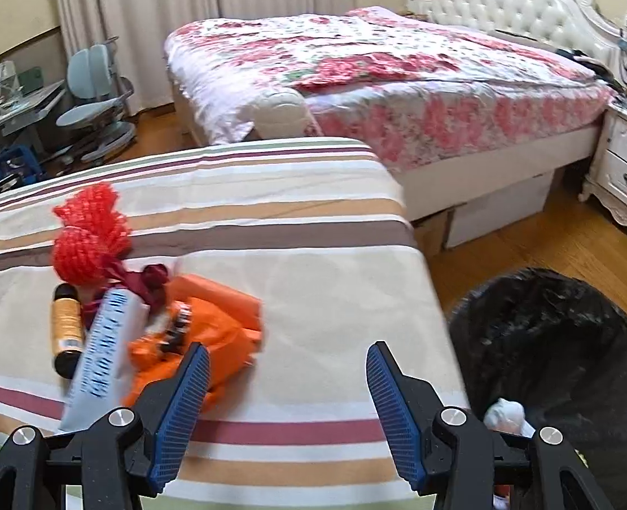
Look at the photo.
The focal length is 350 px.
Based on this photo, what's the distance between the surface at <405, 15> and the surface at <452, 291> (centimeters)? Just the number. 222
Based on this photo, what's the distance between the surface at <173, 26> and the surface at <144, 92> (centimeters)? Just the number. 58
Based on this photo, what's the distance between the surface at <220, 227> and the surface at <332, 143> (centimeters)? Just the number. 18
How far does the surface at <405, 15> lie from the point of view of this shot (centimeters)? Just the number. 211
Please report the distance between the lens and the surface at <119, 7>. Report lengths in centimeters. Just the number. 175
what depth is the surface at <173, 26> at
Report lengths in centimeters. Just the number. 205
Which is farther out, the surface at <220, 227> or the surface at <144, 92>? surface at <144, 92>
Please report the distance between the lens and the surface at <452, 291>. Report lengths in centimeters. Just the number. 101
